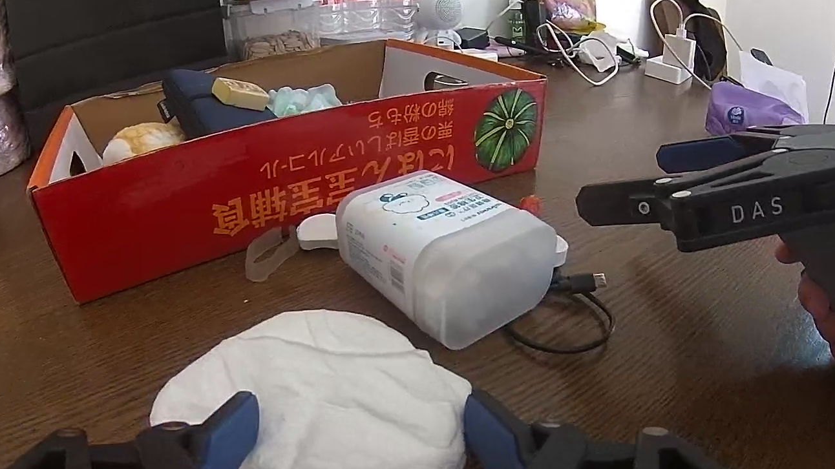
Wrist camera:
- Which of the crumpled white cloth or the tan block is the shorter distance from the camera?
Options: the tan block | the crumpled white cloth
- the crumpled white cloth
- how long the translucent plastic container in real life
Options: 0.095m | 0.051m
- 0.095m
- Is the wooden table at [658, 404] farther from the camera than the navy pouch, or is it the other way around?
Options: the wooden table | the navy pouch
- the navy pouch
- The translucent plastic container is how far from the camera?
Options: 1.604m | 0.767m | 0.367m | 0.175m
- 0.175m
